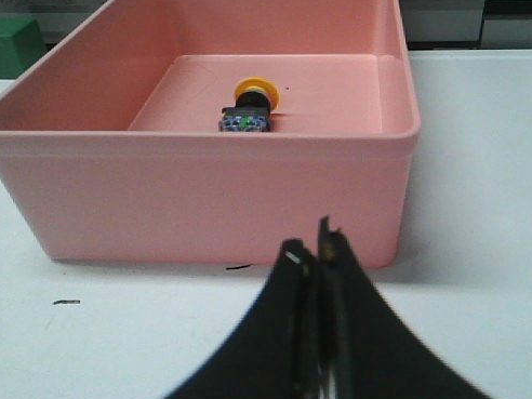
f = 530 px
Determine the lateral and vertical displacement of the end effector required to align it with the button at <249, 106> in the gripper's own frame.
left by 2.0 inches / down by 2.3 inches
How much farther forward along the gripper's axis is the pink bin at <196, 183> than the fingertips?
6.1 inches
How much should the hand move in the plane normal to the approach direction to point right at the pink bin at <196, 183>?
left by 2.4 inches / down by 2.1 inches
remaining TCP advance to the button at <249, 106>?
12.1 inches
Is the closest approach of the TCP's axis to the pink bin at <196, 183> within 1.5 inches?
no
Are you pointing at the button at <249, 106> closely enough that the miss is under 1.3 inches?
no
